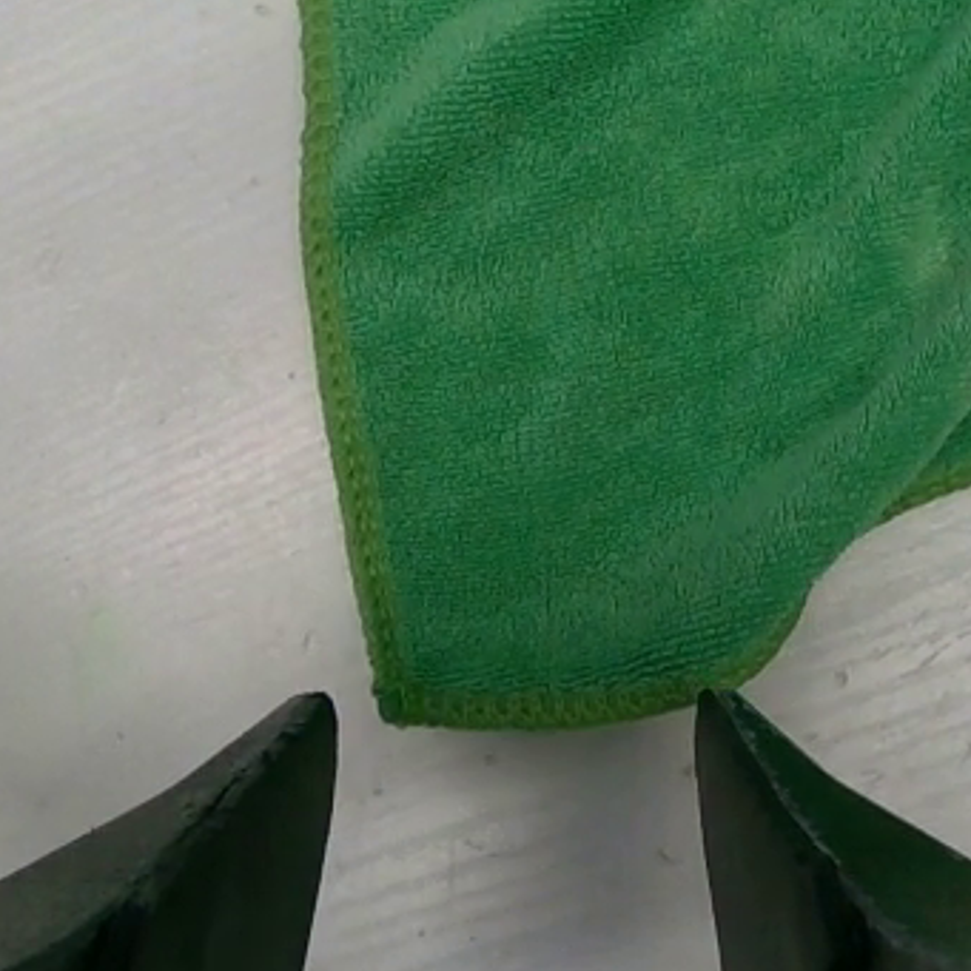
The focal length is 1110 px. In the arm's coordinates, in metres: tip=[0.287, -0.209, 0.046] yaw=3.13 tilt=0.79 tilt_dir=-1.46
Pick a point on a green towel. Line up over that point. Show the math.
Green towel: pixel (778, 186)
Spot straight below the gripper: (545, 670)
Gap right in the picture ≈ 0.035 m
Gap up in the picture ≈ 0.075 m
Picture right, in the arm's axes = (cos(yaw), sin(yaw)) = (cos(3.13), sin(3.13)) = (-1.000, 0.012)
Picture up, in the arm's axes = (-sin(yaw), cos(yaw)) = (-0.012, -1.000)
Move = gap right · picture right + gap up · picture up = 0.035 · (-1.000, 0.012) + 0.075 · (-0.012, -1.000) = (-0.036, -0.075) m
New position = tip + move = (0.287, -0.209) + (-0.036, -0.075) = (0.251, -0.284) m
Distance to move = √((-0.036)² + (-0.075)²) = 0.083 m
Lined up already (within 0.02 m)? 0.083 ≥ 0.02, so no
